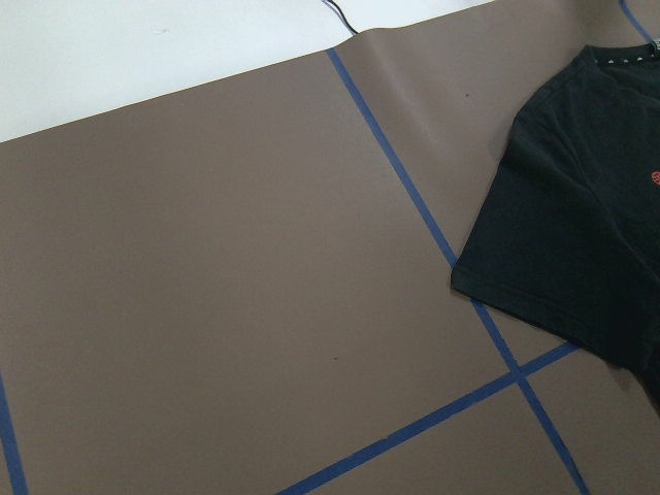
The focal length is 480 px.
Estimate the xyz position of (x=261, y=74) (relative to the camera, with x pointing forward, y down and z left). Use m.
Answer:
(0.526, -0.193, 0.076)

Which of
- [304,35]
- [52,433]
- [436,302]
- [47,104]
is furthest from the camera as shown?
[304,35]

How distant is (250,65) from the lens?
65.7cm

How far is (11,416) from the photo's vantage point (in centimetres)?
37.7

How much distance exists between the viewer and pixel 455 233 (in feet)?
1.56

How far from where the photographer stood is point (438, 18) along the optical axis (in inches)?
22.97

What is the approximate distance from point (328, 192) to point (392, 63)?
0.610 feet

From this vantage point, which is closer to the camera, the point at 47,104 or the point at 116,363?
the point at 116,363

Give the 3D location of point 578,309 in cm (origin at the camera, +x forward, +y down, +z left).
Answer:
(45.8, 5.7, -23.6)

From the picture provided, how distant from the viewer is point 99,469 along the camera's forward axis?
0.37 meters

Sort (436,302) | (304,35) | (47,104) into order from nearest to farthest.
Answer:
(436,302), (47,104), (304,35)

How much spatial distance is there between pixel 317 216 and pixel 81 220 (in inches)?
8.59

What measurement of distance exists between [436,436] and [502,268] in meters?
0.17

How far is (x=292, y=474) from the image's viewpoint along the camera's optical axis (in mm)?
382

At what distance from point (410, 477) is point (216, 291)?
22.8cm

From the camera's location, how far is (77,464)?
1.212 ft

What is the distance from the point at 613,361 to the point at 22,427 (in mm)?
510

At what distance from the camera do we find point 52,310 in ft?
1.34

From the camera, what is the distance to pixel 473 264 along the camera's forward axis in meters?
0.47

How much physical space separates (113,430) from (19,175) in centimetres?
25.7

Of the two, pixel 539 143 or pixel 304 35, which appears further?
pixel 304 35

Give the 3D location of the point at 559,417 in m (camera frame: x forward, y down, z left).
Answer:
(0.419, 0.146, -0.200)

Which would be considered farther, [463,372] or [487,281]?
[487,281]
